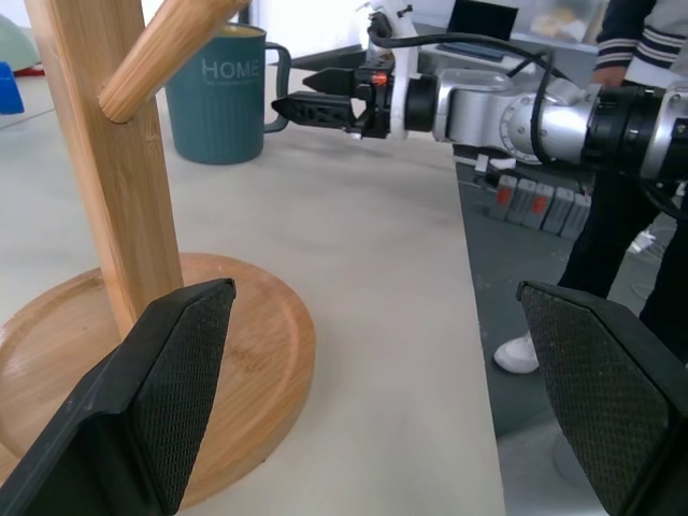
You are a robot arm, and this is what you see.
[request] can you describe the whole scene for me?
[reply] a pale tabletop holds a wooden stand with a round base and an angled peg, with a teal mug behind it. another robot arm with a black gripper reaches in from the right, and someone in dark trousers and white shoes stands beyond the table. two dark textured gripper fingers show at the bottom of the view.
[request] Quick one: the person @ x=634, y=76 or the mug @ x=227, y=97, which is farther out from the camera?
[reply] The person is deeper.
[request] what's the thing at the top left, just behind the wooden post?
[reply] a teal mug
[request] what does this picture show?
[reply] a gripper's view of a table with a wooden stand and a mug on it, with a robot arm reaching in and a person standing nearby.
[request] Let me know the depth of the point at x=226, y=264.
[reply] About 223 millimetres.
